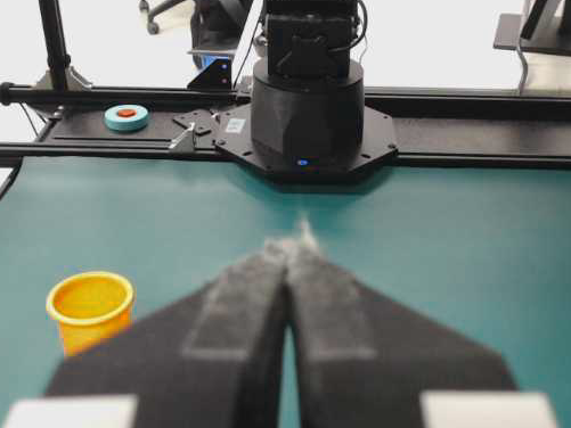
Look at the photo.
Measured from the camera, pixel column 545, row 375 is 53.1 cm away.
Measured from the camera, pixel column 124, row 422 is 7.8 cm away.
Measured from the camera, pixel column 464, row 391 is 8.0 cm away.
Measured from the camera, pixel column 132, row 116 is 91.8 cm away.
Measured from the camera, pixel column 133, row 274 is 63.7 cm away.
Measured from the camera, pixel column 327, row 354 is 9.2 cm away.
